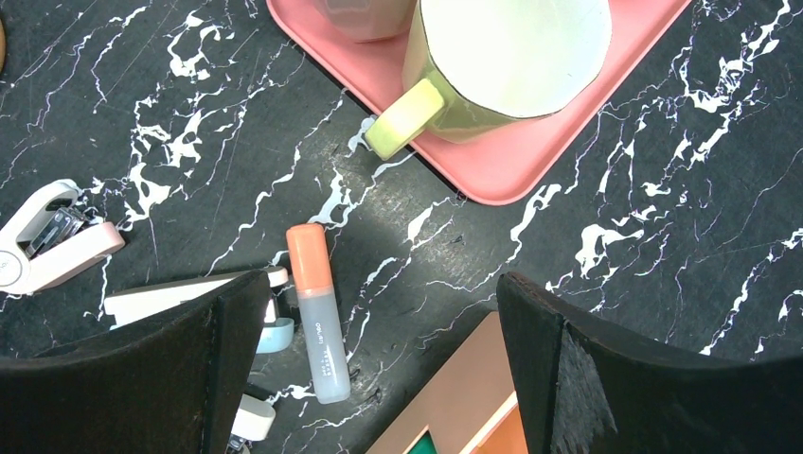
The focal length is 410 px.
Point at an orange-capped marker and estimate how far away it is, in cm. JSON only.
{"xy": [317, 321], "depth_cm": 26.2}
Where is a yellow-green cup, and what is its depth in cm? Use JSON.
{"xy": [511, 58], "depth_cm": 16.7}
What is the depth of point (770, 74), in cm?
31.0
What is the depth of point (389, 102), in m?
0.271
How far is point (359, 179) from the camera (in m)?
0.276
